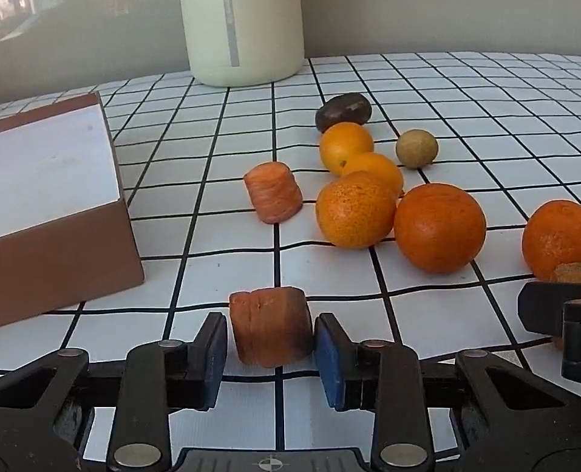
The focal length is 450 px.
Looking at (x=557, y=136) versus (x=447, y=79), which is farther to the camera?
(x=447, y=79)

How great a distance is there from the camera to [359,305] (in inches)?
7.34

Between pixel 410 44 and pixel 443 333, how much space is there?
19.48 inches

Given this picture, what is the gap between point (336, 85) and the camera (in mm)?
439

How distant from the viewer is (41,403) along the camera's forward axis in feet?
0.227

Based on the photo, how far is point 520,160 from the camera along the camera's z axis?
28.3cm

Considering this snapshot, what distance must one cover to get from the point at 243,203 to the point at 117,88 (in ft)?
1.111

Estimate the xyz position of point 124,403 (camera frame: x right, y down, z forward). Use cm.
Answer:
(-2.9, 3.0, 7.4)

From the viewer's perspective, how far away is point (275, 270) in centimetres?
20.9

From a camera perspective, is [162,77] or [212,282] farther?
[162,77]

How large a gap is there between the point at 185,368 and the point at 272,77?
40.0cm

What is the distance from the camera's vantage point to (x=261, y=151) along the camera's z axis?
0.319 meters

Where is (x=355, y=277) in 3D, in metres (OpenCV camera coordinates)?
(0.029, 0.019, 0.202)

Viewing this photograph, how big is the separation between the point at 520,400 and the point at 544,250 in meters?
0.115

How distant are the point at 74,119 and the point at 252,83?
0.192m

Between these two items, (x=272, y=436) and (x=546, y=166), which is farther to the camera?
(x=546, y=166)

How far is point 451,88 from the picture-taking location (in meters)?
0.411

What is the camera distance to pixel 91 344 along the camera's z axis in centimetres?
17.6

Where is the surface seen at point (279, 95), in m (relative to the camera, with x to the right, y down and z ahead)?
(-0.010, -0.136, 0.424)

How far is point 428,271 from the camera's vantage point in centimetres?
19.2

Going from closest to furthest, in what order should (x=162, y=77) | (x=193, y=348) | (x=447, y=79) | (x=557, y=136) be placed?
1. (x=193, y=348)
2. (x=557, y=136)
3. (x=447, y=79)
4. (x=162, y=77)

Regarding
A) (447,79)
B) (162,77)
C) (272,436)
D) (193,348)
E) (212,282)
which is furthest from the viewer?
(162,77)
